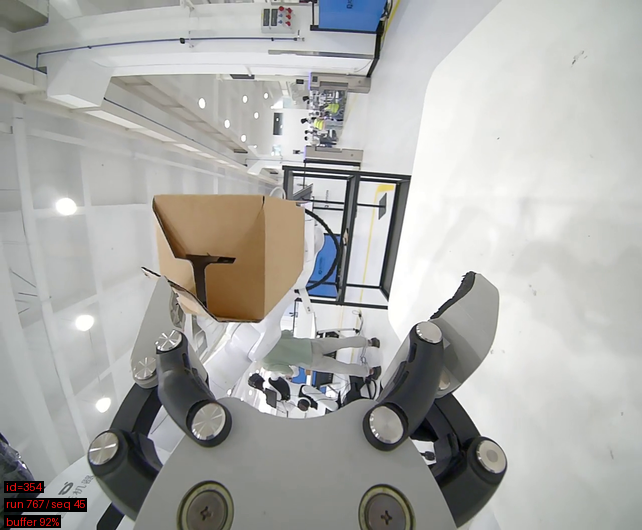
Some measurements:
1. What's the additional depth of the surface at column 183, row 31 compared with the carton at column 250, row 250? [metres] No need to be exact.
about 2.6 meters
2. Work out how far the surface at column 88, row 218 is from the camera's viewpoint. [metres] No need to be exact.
about 3.2 meters
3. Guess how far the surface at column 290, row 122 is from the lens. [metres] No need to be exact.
about 5.5 meters
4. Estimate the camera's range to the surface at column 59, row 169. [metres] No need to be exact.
about 2.8 meters
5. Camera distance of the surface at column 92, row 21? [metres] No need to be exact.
about 2.4 meters
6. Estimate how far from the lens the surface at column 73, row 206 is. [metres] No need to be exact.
about 3.0 meters
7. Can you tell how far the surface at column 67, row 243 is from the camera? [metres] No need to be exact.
about 2.9 meters
